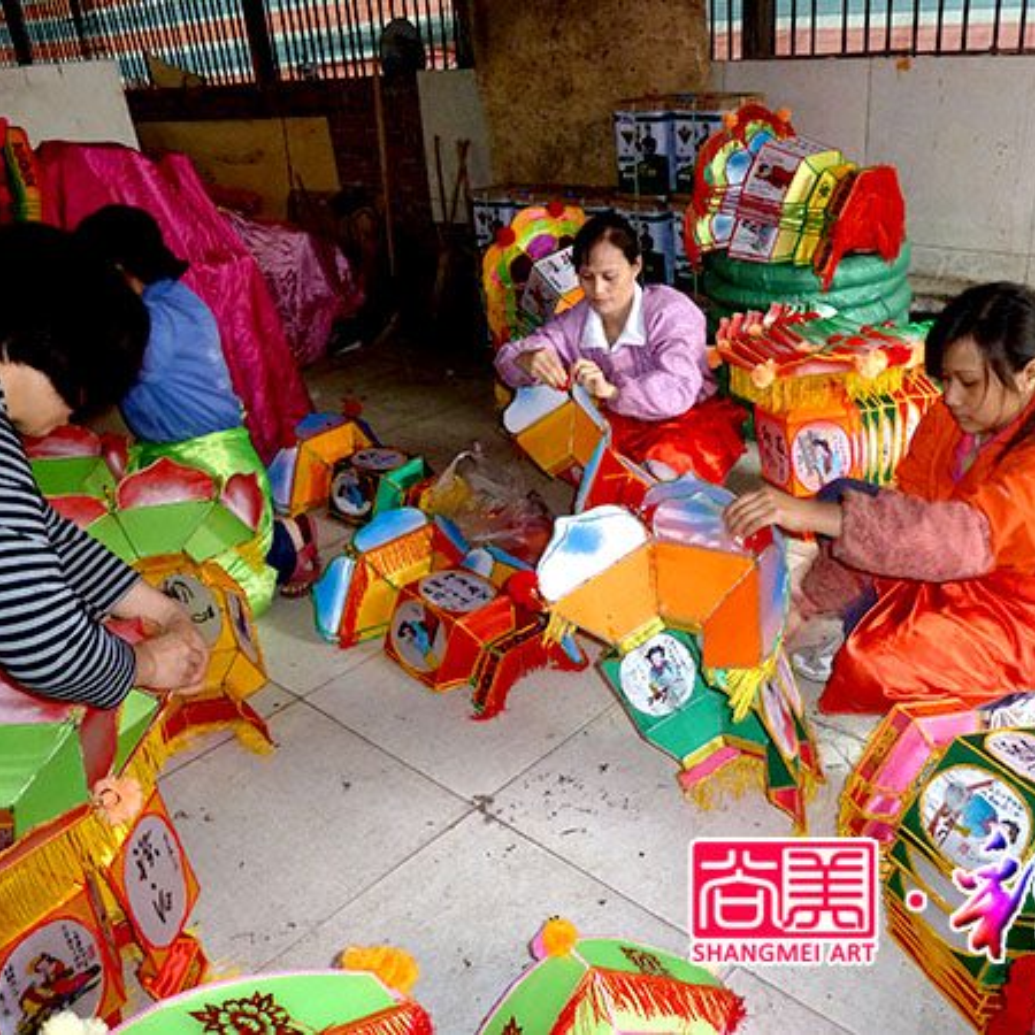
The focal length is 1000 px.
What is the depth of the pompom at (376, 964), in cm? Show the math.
Edge pixels: (341, 951), (416, 982)
True size: about 8.8 cm
Apparent size = sqrt((416 - 341)^2 + (982 - 951)^2) = 81 px
Depth = focal length * true size / apparent size = 1000 * 8.8 / 81 = 108.6 cm
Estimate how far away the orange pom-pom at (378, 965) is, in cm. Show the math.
Edge pixels: (341, 952), (416, 983)
True size: about 8.8 cm
Apparent size = sqrt((416 - 341)^2 + (983 - 952)^2) = 81 px
Depth = focal length * true size / apparent size = 1000 * 8.8 / 81 = 108.6 cm
